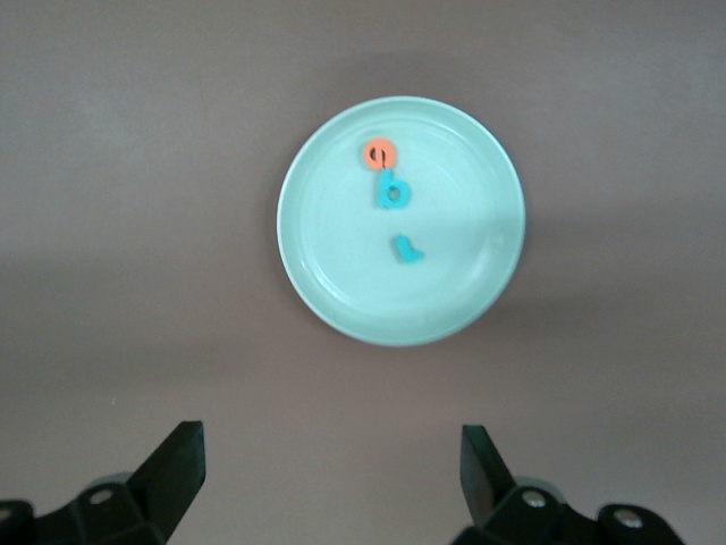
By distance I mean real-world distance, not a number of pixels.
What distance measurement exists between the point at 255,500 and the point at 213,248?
257mm

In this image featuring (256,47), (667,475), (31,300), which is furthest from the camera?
(667,475)

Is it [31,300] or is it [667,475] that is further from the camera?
[667,475]

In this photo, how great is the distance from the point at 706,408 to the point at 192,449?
0.49 metres

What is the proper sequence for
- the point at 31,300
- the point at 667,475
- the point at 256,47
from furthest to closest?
the point at 667,475
the point at 31,300
the point at 256,47

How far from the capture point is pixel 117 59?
337 millimetres

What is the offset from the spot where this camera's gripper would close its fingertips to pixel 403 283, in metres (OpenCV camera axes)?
(0.043, -0.052, 0.219)

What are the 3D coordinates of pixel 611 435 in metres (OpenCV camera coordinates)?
(0.245, 0.160, 0.433)

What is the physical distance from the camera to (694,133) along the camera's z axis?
36.7 centimetres

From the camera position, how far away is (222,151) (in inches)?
14.02

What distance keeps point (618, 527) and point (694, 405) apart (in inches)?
17.24

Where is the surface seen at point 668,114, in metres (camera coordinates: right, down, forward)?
(0.253, -0.134, 0.363)

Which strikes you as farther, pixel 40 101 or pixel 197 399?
pixel 197 399

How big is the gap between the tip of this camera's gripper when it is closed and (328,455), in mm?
290

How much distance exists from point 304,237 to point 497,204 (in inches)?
6.35

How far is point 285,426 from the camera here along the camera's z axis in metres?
0.42

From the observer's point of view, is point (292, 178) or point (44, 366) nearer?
point (292, 178)

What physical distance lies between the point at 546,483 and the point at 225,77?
18.95 inches

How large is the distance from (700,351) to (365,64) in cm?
40.6

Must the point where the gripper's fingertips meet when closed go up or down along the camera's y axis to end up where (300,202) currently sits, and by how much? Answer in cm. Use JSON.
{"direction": "up", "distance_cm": 11.7}

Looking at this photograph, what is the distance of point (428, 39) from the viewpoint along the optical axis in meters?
0.34

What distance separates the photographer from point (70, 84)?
1.114 ft

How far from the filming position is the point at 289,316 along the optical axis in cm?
39.1

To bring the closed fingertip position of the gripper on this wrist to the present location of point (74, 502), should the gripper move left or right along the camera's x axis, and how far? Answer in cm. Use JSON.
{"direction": "left", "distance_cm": 5.9}

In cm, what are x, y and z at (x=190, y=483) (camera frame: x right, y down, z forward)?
(-5.6, 6.6, 13.8)

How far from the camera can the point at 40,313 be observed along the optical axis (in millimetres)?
382

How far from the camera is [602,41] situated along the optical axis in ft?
1.14
